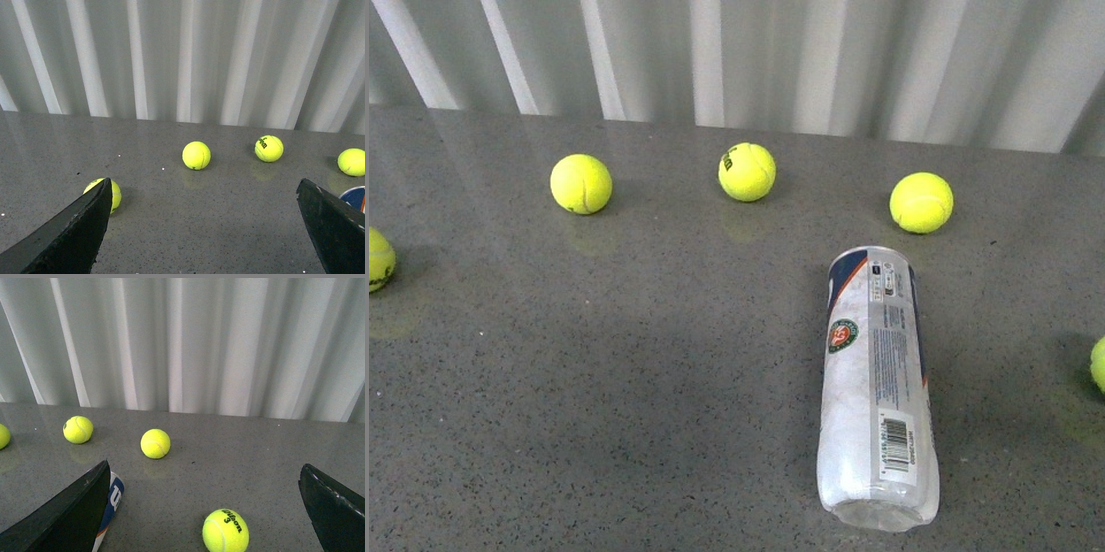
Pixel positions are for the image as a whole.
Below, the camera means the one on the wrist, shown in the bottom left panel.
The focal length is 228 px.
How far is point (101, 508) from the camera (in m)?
0.092
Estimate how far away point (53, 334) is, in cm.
64.6
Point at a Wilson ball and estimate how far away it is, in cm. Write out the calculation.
Location: (226, 530)
Edges: (202, 530), (248, 530)
Size in pixels = 248 − 202 = 46 px
Real size ≈ 6.5 cm
Distance = focal length × real size ÷ size in pixels = 228 × 6.5 ÷ 46 = 32.2 cm
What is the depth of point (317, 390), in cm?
68.4
